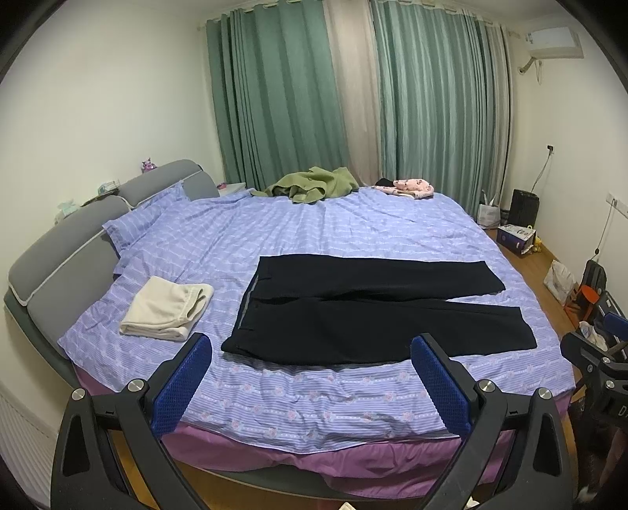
Q: I need to know which of the surface at (154, 359) and the surface at (123, 223) is farther from the camera.
A: surface at (123, 223)
Q: The surface at (205, 111) is less than 100 cm from camera, true? Yes or no?
A: no
Q: Which is farther from the spot the photo was taken from, the surface at (324, 366) or the surface at (223, 137)?
A: surface at (223, 137)
Q: How far does the camera sit from the surface at (499, 321)? In cm, please. Digits only.
A: 55.8
Q: Let me know the depth of the surface at (366, 382). In cm, please. Digits only.
A: 49.7
